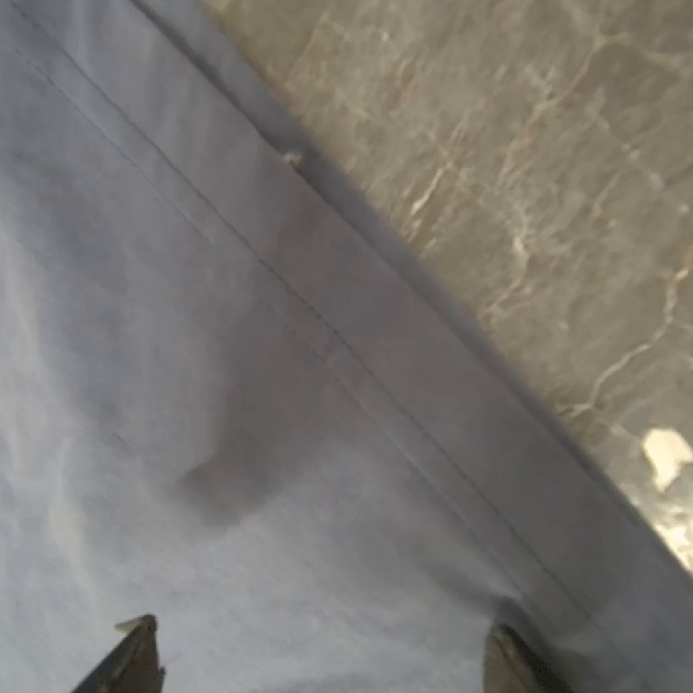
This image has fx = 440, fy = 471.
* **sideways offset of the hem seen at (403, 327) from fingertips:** Right: 1.7 cm.
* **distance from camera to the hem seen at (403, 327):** 8.9 cm.
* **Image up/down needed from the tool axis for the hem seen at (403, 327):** Up.
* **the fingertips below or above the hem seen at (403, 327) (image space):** Below.
